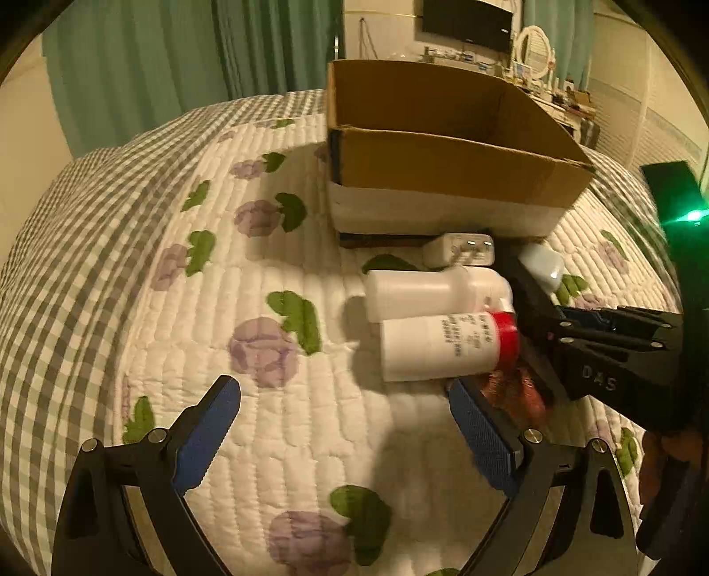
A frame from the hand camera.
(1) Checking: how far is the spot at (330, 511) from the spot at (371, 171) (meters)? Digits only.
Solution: 0.186
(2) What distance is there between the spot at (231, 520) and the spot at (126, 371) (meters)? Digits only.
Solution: 0.111
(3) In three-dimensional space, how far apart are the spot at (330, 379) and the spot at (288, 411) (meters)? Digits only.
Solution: 0.030
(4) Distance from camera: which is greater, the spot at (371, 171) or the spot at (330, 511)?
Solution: spot at (371, 171)
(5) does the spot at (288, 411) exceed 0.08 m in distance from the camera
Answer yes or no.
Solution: Yes
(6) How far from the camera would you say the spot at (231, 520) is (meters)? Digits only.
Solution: 0.099
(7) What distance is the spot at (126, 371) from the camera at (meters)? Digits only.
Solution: 0.129
